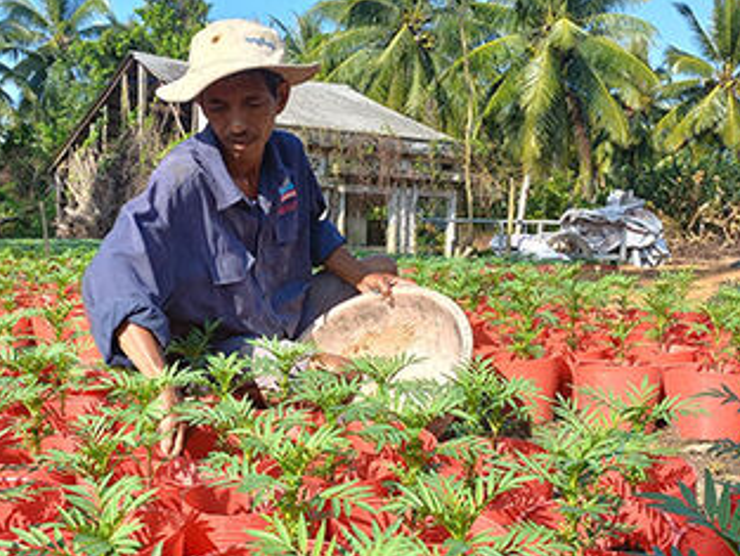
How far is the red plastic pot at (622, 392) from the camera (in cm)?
294.3
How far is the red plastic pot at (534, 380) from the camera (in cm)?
298.8
